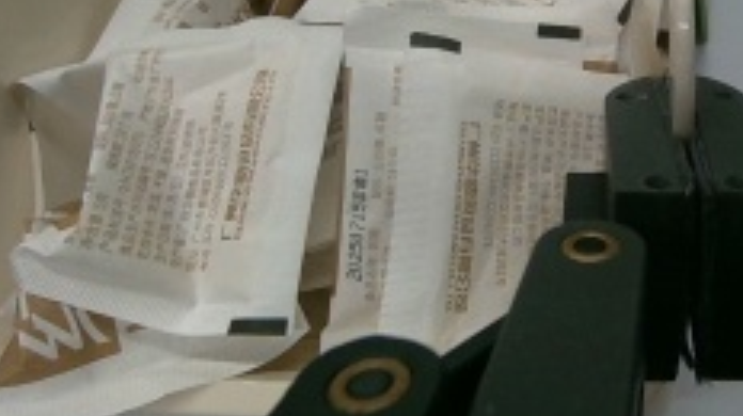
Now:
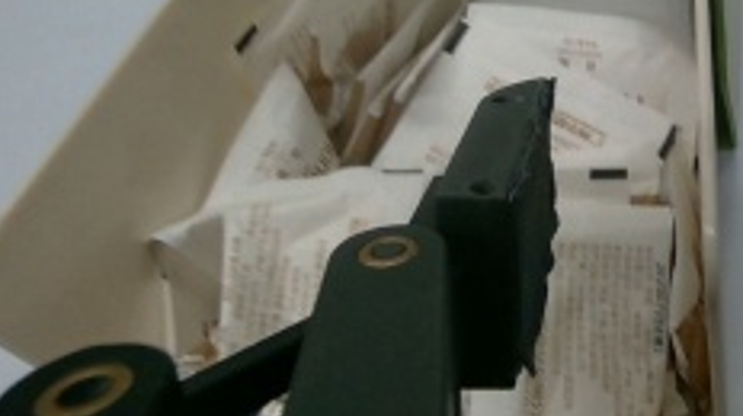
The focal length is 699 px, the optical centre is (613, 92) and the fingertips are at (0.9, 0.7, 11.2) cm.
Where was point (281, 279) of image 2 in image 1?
[170, 132]
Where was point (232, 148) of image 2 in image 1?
out of view
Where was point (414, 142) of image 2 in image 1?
out of view
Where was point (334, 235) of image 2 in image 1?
[238, 88]
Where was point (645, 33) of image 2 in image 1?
out of view
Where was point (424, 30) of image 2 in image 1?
out of view
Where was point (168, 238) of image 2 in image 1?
[37, 84]
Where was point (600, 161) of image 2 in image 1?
[550, 19]
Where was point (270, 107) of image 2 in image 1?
out of view
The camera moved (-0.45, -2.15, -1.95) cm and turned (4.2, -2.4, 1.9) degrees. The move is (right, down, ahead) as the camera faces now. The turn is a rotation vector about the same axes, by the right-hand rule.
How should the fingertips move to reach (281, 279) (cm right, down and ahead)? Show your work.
Same point in image 1: (170, 132)
Lens distortion: small
Without the rotation = (170, 132) rotated by (-4.2, 2.4, -1.9) degrees = (209, 196)
Parallax in y = 196 - 279 = -83 px
Pixels from centre = 196 - 92 = 104 px
Depth = (focal length * move down - pixels from centre * move ahead) / parallax = (699 * (-2.15) - 104 * (-1.95)) / (-83) = (-1502.85 - (-202.8)) / (-83) = -1300.05 / (-83) = 15.7 cm
Right of the camera = (x - centre x) * depth / focal length = (281 - 613) * 15.7 / 699 = -7.5 cm
Down from the camera = (y - centre y) * depth / focal length = (279 - 92) * 15.7 / 699 = 4.2 cm
From the fingertips = (right, down, depth) - fingertips = (-7.5, 4.2, 15.7) - (0.9, 0.7, 11.2) = (-8.4, 3.5, 4.5) cm
Is that point where the fingertips would close? no
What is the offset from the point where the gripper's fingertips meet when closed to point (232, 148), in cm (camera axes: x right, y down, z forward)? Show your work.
Same point in image 1: out of view, so can't triangulate
Depth ~ 18.5 cm
Right of the camera = (x - centre x) * depth / focal length = (232 - 613) * 18.5 / 699 = -10.1 cm
Down from the camera = (y - centre y) * depth / focal length = (148 - 92) * 18.5 / 699 = 1.5 cm
From the fingertips = (right, down, depth) - fingertips = (-10.1, 1.5, 18.5) - (0.9, 0.7, 11.2) = (-11.0, 0.8, 7.3) cm
Is that point where the fingertips would close? no
